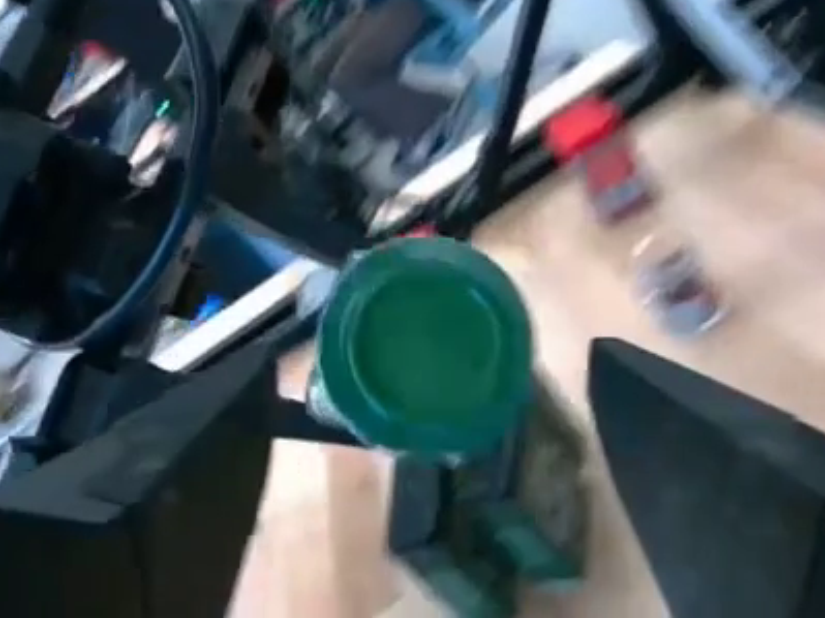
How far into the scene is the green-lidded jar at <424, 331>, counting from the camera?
About 0.133 meters

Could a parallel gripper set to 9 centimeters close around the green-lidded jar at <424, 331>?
Yes

